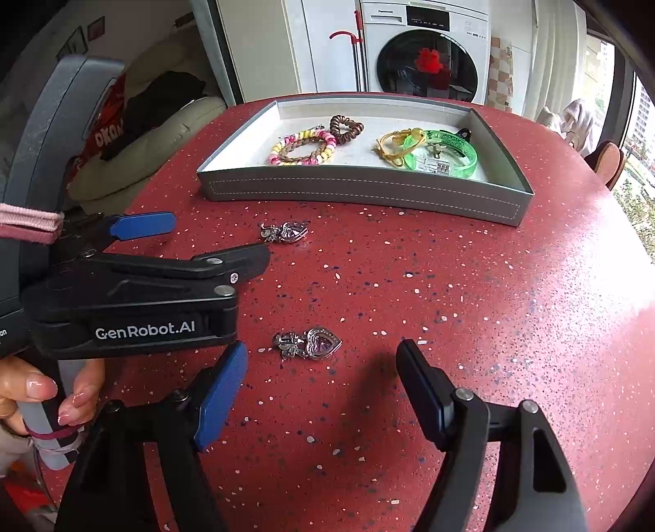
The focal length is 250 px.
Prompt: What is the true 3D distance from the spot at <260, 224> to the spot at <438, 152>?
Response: 7.5 inches

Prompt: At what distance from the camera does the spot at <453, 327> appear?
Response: 5.0 inches

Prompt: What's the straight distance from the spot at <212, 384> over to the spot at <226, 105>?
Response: 48.2 inches

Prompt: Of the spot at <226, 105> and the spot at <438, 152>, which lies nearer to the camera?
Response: The spot at <438, 152>

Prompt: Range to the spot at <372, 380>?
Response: 4.7 inches

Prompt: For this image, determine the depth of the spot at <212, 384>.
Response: 3.1 inches

